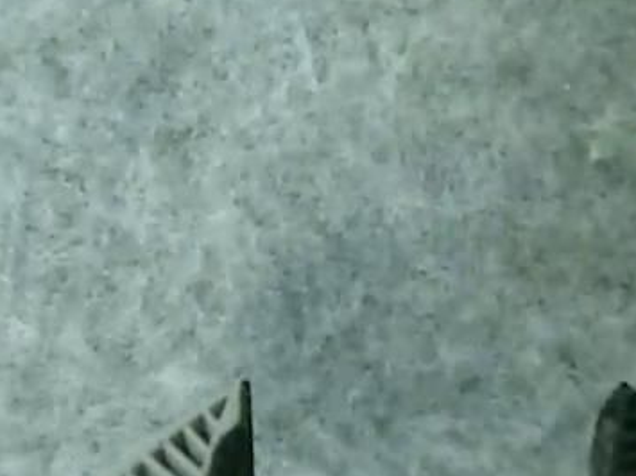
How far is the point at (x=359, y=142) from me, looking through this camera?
0.140 m

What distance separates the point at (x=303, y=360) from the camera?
0.141 m

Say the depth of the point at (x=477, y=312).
0.141 m

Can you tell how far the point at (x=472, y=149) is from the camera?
0.140 m

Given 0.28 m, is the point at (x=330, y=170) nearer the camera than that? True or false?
true

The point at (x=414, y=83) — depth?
0.140 m

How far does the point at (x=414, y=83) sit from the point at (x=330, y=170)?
0.021 m

